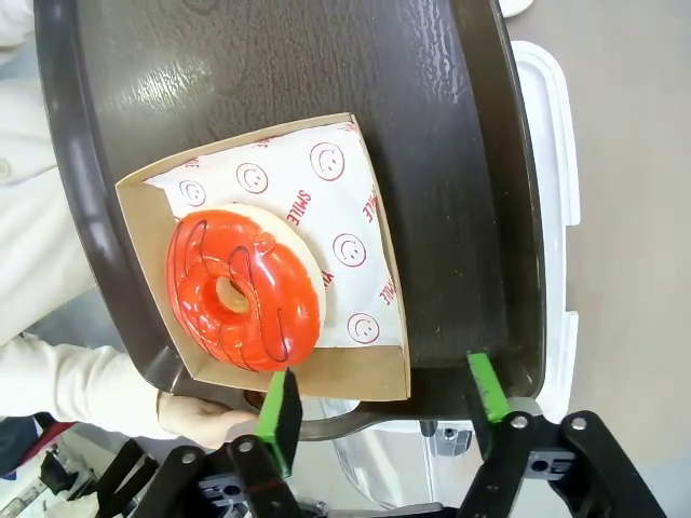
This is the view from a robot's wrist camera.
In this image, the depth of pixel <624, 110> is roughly 0.295 m.
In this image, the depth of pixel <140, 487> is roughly 2.838 m.
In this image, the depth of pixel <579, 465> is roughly 0.079 m.
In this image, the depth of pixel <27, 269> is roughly 0.385 m.
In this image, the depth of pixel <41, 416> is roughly 2.145 m.
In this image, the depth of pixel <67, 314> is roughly 2.666 m.
